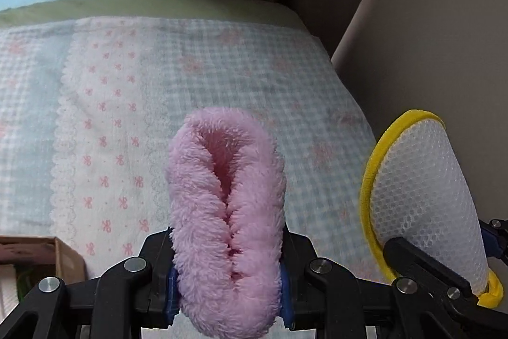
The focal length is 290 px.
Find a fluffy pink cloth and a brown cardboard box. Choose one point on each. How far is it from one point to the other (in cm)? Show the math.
Fluffy pink cloth: pixel (224, 173), depth ≈ 9.8 cm
Brown cardboard box: pixel (7, 250), depth ≈ 21.5 cm
Difference across the image ≈ 24.6 cm
Depth difference = 21.5 - 9.8 = 11.7 cm
Distance = √(difference across the image² + depth difference²) = √(24.6² + 11.7²) = 27.2 cm
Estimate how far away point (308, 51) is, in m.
0.586
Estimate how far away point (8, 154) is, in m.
0.338
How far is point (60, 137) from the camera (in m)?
0.375
